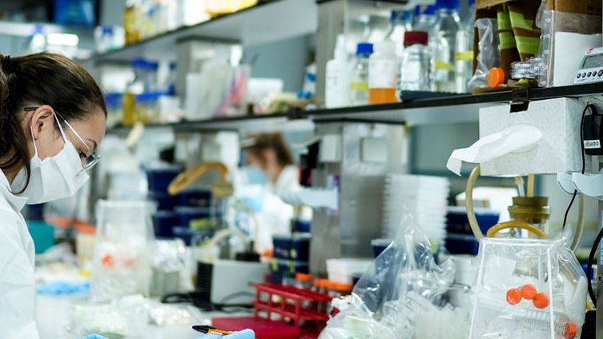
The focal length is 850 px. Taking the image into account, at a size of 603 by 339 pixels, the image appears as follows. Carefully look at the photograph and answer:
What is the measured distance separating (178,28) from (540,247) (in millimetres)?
2353

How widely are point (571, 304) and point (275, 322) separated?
3.57ft

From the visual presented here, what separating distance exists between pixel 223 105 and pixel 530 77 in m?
1.88

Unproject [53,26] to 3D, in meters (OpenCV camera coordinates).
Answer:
(-1.90, -1.10, 6.70)

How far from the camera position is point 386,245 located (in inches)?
95.6

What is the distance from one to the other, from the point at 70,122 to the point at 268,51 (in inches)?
225

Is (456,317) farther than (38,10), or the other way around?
(38,10)

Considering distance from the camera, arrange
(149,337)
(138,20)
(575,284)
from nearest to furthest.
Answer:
1. (575,284)
2. (149,337)
3. (138,20)

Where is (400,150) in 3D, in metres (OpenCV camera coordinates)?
(0.33, -0.06, 2.79)

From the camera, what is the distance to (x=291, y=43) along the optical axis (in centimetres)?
761

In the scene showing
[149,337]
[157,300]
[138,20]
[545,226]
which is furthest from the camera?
[138,20]

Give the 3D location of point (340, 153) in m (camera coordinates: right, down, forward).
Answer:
(0.12, -0.05, 2.67)

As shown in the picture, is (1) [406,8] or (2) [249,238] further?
(2) [249,238]

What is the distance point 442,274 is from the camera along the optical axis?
7.21 feet

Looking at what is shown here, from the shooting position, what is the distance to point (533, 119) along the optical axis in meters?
1.74

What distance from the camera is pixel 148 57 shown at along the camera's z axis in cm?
465

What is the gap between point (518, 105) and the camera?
1.78m

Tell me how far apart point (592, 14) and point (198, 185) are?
2381 mm

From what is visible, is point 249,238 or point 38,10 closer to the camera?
point 249,238

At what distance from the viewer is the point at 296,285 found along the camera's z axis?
272 cm

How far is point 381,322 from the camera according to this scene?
80.1 inches

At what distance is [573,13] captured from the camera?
175cm

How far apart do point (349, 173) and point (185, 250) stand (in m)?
0.93
